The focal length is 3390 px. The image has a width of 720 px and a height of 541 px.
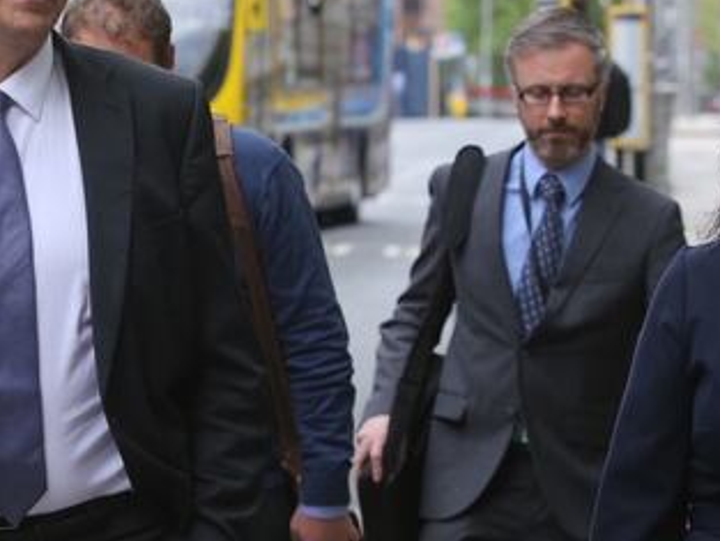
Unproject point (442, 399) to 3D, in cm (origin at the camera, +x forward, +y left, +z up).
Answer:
(670, -16, -25)

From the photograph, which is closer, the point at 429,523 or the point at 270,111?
the point at 429,523

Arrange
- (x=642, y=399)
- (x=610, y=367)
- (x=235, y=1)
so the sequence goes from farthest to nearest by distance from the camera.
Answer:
(x=235, y=1) > (x=610, y=367) > (x=642, y=399)

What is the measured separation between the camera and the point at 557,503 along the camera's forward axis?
6.48 metres

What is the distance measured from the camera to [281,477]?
5.62 m

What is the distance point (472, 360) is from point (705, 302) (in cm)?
251

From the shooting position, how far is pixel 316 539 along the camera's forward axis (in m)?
5.59

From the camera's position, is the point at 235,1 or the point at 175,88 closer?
the point at 175,88

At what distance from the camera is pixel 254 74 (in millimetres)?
30367

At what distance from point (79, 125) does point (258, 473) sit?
523mm

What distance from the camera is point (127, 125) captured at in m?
4.38

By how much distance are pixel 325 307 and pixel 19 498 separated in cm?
173

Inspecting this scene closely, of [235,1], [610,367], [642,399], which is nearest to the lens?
[642,399]

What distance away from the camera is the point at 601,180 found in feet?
21.9

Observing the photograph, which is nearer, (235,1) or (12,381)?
(12,381)

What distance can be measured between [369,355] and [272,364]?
1439 cm

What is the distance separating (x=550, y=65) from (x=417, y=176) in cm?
4571

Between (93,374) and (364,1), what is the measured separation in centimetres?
3130

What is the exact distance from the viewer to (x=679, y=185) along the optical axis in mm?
46232

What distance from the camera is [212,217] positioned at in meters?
4.46

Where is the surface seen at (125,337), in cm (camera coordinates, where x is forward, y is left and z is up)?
(427, 29, -8)

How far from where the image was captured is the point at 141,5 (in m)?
5.94

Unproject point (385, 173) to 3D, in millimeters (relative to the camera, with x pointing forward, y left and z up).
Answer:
(39041, -291, 1111)
